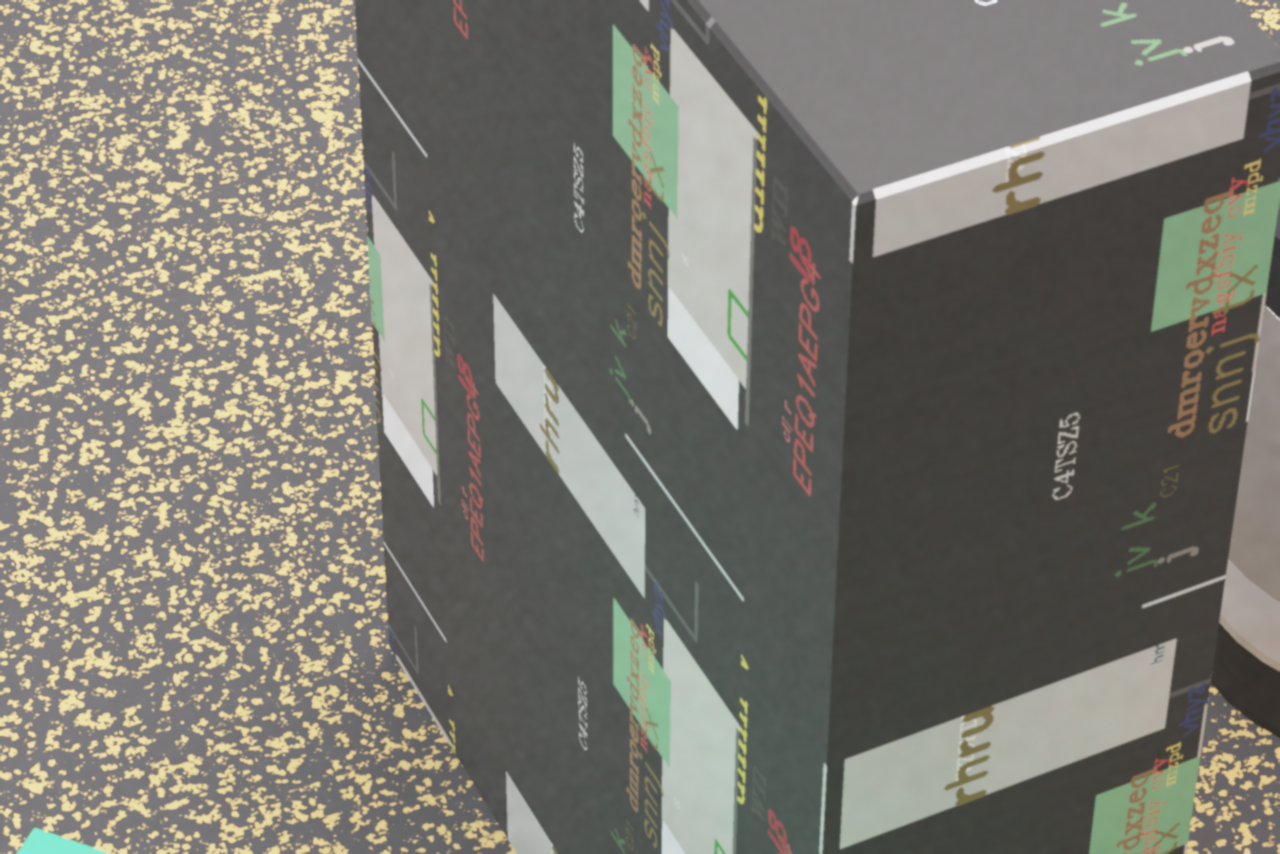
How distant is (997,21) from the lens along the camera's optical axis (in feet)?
1.59

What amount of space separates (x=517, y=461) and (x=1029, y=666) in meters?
0.10

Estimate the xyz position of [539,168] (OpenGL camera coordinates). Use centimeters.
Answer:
(-1.4, 3.5, -55.8)

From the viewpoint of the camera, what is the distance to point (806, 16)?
48.7 cm

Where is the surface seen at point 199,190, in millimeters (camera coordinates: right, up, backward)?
(-86, 46, -797)

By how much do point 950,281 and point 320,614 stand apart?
0.26 metres

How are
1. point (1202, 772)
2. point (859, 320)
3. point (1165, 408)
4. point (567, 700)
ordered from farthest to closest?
point (1202, 772) → point (567, 700) → point (1165, 408) → point (859, 320)

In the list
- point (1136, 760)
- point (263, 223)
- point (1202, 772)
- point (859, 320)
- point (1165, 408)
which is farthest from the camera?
point (263, 223)

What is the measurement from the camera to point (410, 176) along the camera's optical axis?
0.61 metres

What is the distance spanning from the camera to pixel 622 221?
534 millimetres

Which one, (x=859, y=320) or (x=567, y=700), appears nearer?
(x=859, y=320)

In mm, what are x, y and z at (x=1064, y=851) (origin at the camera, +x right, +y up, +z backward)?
(58, -58, -562)

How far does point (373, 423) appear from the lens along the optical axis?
74.8 centimetres

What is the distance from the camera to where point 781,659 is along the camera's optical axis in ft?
1.74

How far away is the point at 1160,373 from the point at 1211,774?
0.19m

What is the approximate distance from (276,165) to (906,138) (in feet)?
1.14

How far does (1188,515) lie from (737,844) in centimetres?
8.4

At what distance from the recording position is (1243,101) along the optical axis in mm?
481

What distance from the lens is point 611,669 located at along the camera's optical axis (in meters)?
0.59

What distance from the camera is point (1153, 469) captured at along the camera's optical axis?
517 mm

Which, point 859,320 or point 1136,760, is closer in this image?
point 859,320

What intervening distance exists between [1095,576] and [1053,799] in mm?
41
